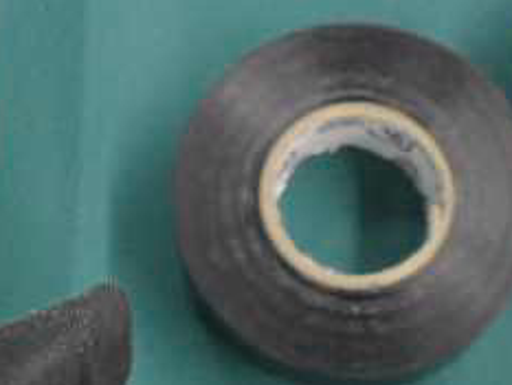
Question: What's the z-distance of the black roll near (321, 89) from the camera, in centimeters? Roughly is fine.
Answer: 27 centimeters

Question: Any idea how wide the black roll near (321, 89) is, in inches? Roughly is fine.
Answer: 3 inches

